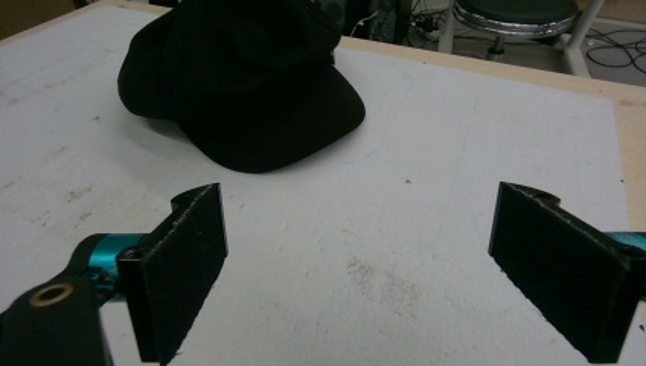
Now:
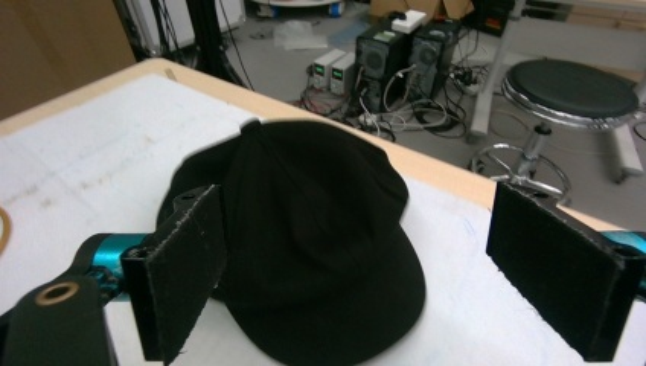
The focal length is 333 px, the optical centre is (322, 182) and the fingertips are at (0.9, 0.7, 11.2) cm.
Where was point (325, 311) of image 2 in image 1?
[273, 119]
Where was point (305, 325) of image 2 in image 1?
[256, 131]
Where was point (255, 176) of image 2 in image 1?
[199, 21]
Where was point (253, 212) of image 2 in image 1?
[199, 45]
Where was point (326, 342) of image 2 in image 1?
[276, 140]
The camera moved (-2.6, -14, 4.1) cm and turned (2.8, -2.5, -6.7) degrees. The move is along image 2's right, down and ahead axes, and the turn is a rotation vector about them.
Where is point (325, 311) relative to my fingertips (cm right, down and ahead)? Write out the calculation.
Match in image 1: (273, 119)
Lens distortion: small
With the camera's turn undone = (273, 119) rotated by (-2.8, 2.5, 6.7) degrees = (295, 132)
Parallax in y = 132 - 311 = -179 px
Pixels from centre = 132 - 182 = -50 px
Depth = (focal length * move down - pixels from centre * move ahead) / parallax = (333 * (-14) - (-50) * 4.1) / (-179) = (-4662 - (-205)) / (-179) = -4457 / (-179) = 24.9 cm
Right of the camera = (x - centre x) * depth / focal length = (325 - 322) * 24.9 / 333 = 0.2 cm
Down from the camera = (y - centre y) * depth / focal length = (311 - 182) * 24.9 / 333 = 9.6 cm
From the fingertips = (right, down, depth) - fingertips = (0.2, 9.6, 24.9) - (0.9, 0.7, 11.2) = (-0.7, 8.9, 13.7) cm
Is that point where the fingertips would close? no
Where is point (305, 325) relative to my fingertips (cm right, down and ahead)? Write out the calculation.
Match in image 1: (256, 131)
Lens distortion: small
With the camera's turn undone = (256, 131) rotated by (-2.8, 2.5, 6.7) degrees = (277, 141)
Parallax in y = 141 - 325 = -184 px
Pixels from centre = 141 - 182 = -41 px
Depth = (focal length * move down - pixels from centre * move ahead) / parallax = (333 * (-14) - (-41) * 4.1) / (-184) = (-4662 - (-168.1)) / (-184) = -4493.9 / (-184) = 24.4 cm
Right of the camera = (x - centre x) * depth / focal length = (305 - 322) * 24.4 / 333 = -1.2 cm
Down from the camera = (y - centre y) * depth / focal length = (325 - 182) * 24.4 / 333 = 10.5 cm
From the fingertips = (right, down, depth) - fingertips = (-1.2, 10.5, 24.4) - (0.9, 0.7, 11.2) = (-2.1, 9.8, 13.2) cm
Is that point where the fingertips would close? no
